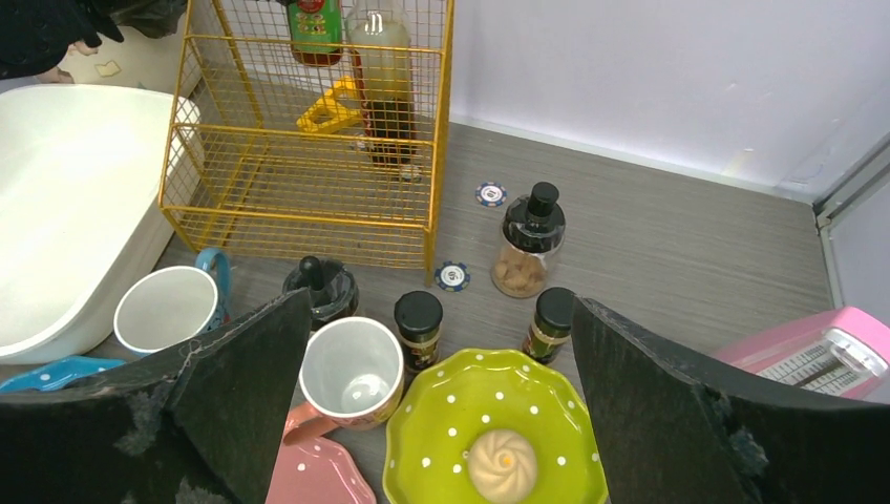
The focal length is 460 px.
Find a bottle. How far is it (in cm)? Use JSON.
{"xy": [319, 23], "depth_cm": 42.4}
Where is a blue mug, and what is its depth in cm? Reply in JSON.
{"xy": [174, 305], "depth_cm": 41.8}
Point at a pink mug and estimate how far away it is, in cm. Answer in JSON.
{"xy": [351, 372], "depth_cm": 42.6}
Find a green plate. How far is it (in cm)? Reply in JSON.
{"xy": [486, 391], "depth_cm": 44.1}
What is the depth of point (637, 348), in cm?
9.9
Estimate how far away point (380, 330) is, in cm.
37.6
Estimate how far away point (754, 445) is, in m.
0.061
